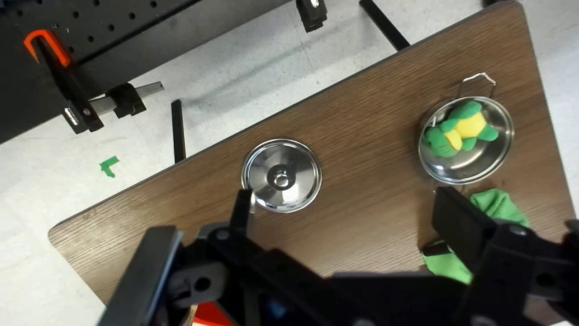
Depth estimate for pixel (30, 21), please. Roughly 365 mm.
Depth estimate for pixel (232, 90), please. Roughly 1075 mm.
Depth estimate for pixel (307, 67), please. Roughly 1050 mm.
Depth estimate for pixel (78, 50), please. Roughly 376 mm.
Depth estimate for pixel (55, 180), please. Roughly 1189 mm.
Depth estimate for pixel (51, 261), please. Roughly 1318 mm.
